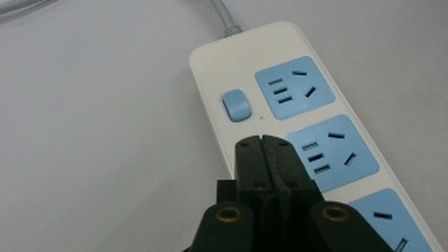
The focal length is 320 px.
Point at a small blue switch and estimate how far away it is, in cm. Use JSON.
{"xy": [238, 106], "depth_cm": 16.9}
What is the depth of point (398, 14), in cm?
23.4
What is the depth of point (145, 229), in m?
0.173
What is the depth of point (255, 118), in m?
0.167
